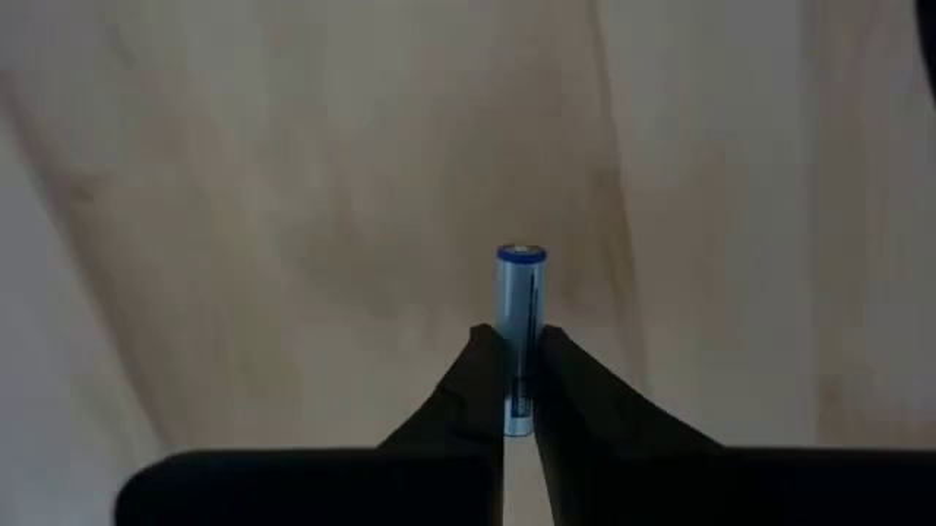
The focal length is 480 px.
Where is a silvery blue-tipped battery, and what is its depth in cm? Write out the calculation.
Position in the image: (518, 316)
Opposite edges: (521, 246), (521, 436)
Apparent size = 436 − 246 = 190 px
Physical size ≈ 4.1 cm
Depth = focal length × physical size ÷ apparent size = 480 × 4.1 ÷ 190 = 10.4 cm
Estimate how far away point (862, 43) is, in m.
0.11
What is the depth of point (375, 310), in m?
0.12
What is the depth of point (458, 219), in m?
0.12
